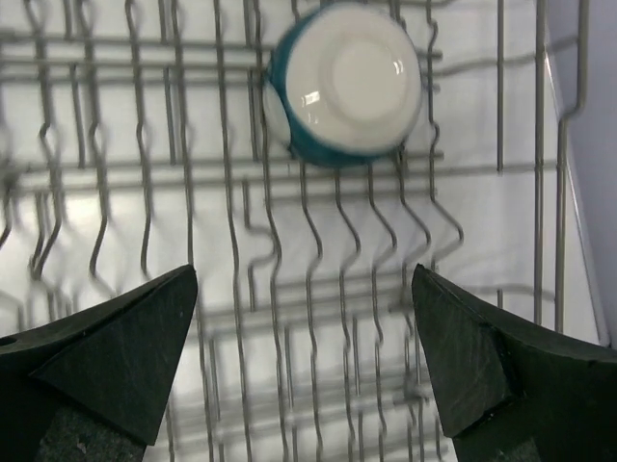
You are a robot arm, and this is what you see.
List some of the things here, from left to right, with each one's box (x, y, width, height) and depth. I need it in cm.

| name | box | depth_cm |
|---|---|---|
| gray wire dish rack | [0, 0, 599, 461] | 26.8 |
| white and teal bowl | [263, 2, 159, 165] | 23.2 |

